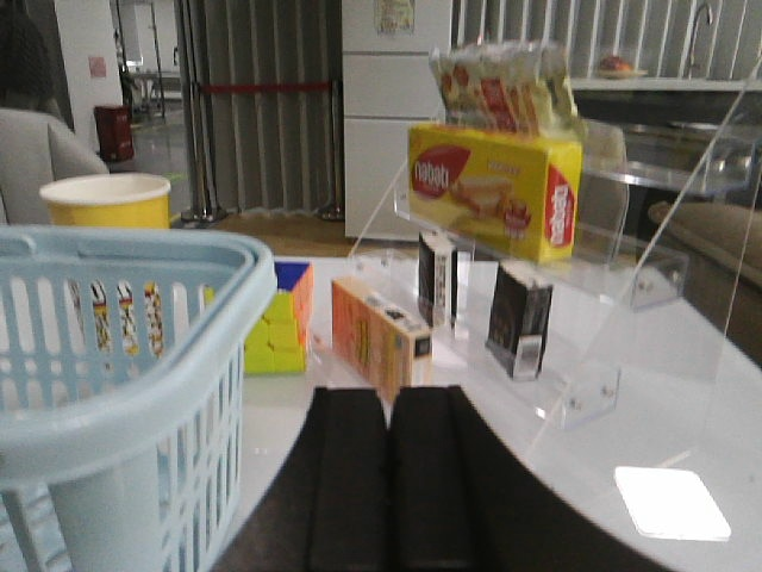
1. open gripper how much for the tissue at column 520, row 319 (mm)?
About 48 millimetres across.
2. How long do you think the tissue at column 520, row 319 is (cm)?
That's around 8.2 centimetres.
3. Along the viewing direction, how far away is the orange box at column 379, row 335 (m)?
The orange box at column 379, row 335 sits about 0.537 metres away.
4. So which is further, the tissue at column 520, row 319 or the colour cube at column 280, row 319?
I'd go with the colour cube.
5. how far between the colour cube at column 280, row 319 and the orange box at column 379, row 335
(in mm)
It's about 105 millimetres.
